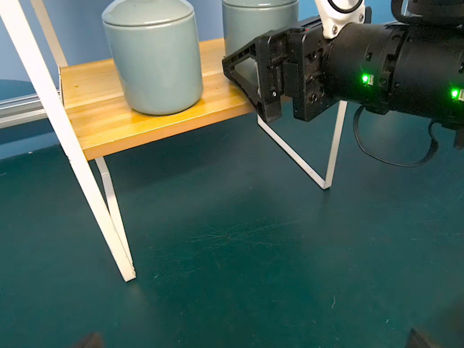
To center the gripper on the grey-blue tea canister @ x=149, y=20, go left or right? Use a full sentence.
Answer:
With the gripper as reference, the grey-blue tea canister @ x=149, y=20 sits to the left.
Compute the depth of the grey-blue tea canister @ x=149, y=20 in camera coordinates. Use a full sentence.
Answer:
The estimated depth of the grey-blue tea canister @ x=149, y=20 from the camera is 226 millimeters.
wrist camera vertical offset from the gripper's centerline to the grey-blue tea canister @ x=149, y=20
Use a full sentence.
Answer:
The gripper-frame vertical offset from the gripper line to the grey-blue tea canister @ x=149, y=20 comes out to 75 millimeters up.
